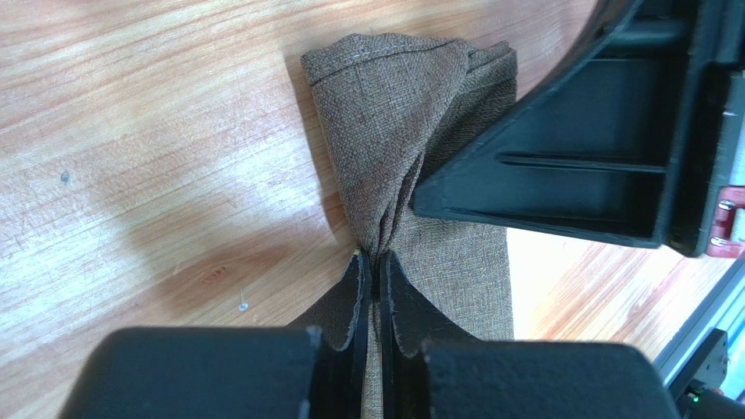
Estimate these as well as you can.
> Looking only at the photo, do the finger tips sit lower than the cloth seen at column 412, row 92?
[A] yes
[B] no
[A] yes
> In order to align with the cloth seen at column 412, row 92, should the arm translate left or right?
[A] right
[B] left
[A] right
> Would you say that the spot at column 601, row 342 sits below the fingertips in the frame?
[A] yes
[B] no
[A] yes
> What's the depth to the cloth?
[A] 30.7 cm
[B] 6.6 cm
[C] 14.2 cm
[C] 14.2 cm
